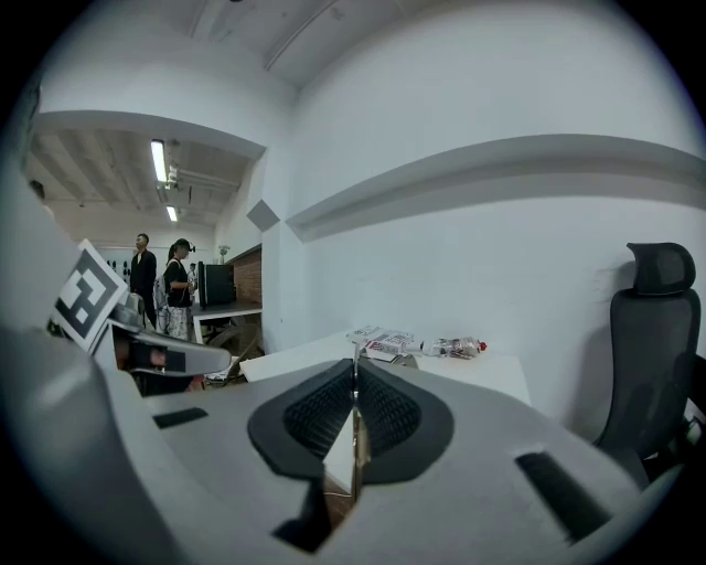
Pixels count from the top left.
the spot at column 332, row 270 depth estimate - 1046 mm.
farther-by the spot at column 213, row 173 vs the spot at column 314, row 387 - 2291 mm.
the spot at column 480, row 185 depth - 509 mm.
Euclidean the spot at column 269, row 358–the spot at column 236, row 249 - 2610 mm.
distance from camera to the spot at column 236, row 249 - 2422 mm.
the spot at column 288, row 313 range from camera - 1163 mm.
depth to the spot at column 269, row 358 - 550 mm.
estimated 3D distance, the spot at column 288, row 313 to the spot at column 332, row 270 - 480 mm.
